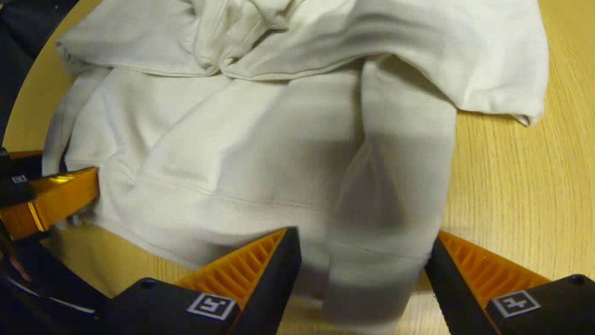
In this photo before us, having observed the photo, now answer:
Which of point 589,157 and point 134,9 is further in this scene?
point 134,9

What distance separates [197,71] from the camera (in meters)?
0.194

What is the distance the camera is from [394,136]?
12.6 centimetres

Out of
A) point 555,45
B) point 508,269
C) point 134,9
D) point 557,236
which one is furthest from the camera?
point 134,9

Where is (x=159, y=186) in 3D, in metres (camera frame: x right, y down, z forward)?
(-0.091, 0.018, 0.167)

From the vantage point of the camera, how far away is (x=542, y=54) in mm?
125

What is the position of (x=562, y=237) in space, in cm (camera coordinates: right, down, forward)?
(15.5, 6.2, 10.8)

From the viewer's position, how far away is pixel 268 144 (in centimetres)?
14.8

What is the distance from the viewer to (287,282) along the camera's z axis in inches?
4.69

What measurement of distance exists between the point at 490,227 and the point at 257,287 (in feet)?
0.409

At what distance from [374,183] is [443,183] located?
0.124 feet

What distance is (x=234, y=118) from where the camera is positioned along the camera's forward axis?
0.169 m

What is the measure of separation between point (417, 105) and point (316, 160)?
0.063 meters

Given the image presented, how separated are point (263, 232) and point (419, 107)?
0.111m

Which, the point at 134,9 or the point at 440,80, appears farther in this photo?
the point at 134,9

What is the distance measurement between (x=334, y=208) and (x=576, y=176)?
16.2 cm

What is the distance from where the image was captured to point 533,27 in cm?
13.3

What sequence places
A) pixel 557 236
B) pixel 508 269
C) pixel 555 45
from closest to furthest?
pixel 508 269
pixel 557 236
pixel 555 45

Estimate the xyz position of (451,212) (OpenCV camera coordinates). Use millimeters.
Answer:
(81, 31, 134)

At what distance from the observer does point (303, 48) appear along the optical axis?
0.530 ft

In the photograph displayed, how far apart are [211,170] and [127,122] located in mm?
103

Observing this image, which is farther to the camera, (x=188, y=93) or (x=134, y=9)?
(x=134, y=9)

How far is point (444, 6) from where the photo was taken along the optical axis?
146mm
